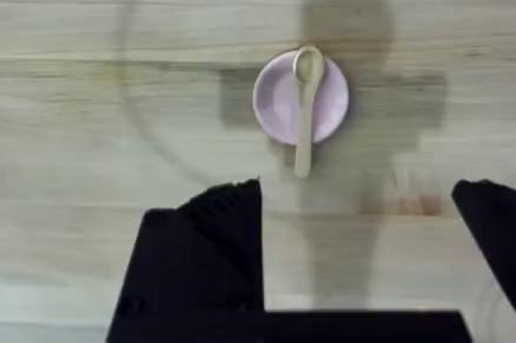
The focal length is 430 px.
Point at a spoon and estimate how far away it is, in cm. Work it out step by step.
Position in the image: (309, 59)
Edge pixels: (308, 46), (308, 172)
Size in the image = 172 − 46 = 126 px
Physical size ≈ 10.3 cm
Depth = focal length × physical size / size in the image = 430 × 10.3 / 126 = 35.2 cm
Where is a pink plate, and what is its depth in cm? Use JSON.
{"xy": [276, 103], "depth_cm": 36.5}
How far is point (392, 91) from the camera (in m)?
0.362
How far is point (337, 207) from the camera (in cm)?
39.9
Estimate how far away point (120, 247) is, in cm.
42.1
